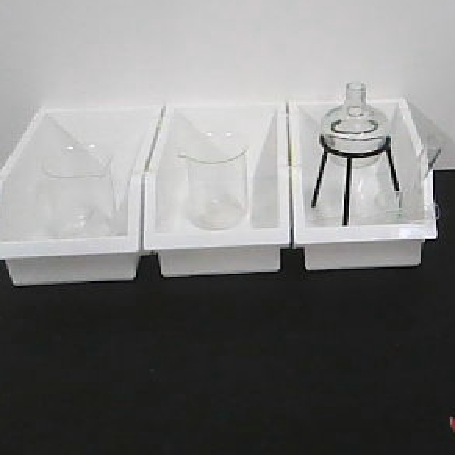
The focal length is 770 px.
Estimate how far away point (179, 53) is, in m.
0.962
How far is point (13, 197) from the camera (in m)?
0.838
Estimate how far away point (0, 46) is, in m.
0.950
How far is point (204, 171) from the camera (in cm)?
100.0
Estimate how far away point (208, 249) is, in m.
0.820
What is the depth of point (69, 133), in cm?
98.7
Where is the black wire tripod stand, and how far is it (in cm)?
(349, 157), 87.1 cm
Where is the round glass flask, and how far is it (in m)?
(355, 136), 0.875 m
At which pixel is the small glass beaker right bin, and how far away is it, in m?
(416, 194), 0.840 m
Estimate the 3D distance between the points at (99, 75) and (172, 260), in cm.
27.5
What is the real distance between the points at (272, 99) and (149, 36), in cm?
17.4
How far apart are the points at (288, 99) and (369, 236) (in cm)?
25.2
